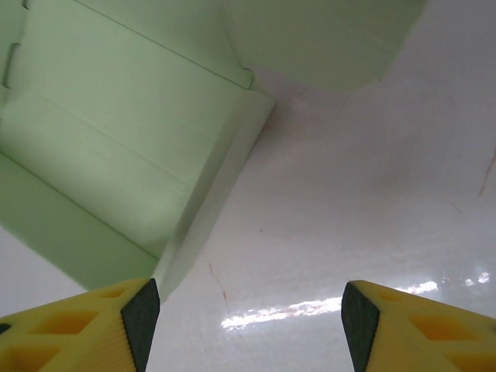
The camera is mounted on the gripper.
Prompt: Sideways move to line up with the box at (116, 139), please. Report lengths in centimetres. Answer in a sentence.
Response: Compared with the fingertips, the box at (116, 139) sits off to the side by 7 centimetres left.

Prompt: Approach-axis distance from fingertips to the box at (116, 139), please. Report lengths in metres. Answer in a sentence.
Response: Ignoring sideways offset, the box at (116, 139) is ahead of the fingertips along the gripper's pointing direction by 0.08 metres.

